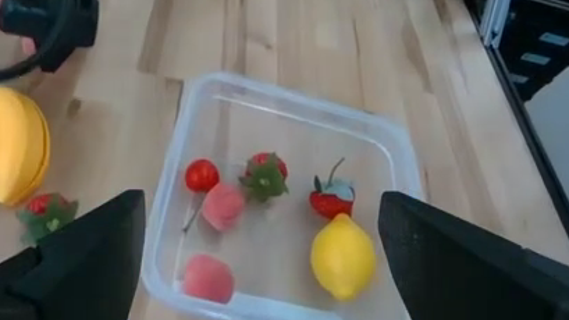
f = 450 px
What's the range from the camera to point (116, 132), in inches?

13.3 inches.

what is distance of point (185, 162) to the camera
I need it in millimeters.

346 millimeters.

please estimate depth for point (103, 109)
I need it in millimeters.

345 millimeters.

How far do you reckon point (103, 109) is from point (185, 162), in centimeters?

8.0 centimeters.

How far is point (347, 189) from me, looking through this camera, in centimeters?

34.3 centimeters.

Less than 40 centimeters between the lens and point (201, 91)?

Yep.

